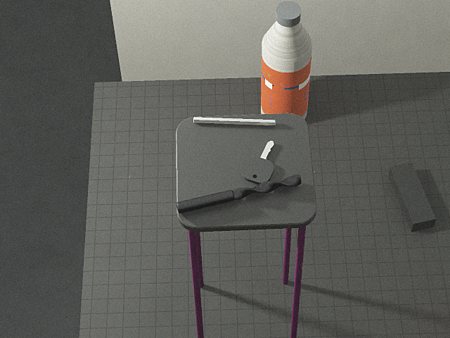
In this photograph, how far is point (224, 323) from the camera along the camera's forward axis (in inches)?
48.63

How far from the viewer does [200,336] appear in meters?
1.141

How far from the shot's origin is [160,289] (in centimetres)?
126.2

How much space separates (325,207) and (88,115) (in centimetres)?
117.1

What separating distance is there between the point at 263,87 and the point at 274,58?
7.5 centimetres

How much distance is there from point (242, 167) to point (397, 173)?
1.324 feet

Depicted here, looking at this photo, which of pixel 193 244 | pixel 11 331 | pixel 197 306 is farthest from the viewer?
pixel 11 331

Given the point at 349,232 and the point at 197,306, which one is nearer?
the point at 197,306

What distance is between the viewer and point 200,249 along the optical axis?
1.191 metres

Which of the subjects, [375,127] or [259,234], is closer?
[259,234]

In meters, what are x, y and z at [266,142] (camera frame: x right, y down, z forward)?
(0.039, -0.025, 0.996)

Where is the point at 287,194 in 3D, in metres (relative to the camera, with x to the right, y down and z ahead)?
(0.057, 0.023, 0.962)

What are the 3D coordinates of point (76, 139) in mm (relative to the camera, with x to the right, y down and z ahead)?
(-332, -65, 2360)

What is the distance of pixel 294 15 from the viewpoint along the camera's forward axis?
1252 millimetres

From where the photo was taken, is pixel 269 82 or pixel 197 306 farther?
pixel 269 82

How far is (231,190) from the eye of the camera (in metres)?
0.953

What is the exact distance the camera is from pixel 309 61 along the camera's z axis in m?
1.313

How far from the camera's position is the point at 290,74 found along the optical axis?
1.305 m

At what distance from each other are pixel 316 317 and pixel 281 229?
0.126 m

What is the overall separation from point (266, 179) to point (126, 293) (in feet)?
1.179

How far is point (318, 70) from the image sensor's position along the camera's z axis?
6.371ft

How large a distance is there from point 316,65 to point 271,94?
602 millimetres

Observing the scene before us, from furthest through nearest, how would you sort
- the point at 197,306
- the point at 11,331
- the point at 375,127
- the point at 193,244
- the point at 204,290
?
1. the point at 11,331
2. the point at 375,127
3. the point at 204,290
4. the point at 197,306
5. the point at 193,244
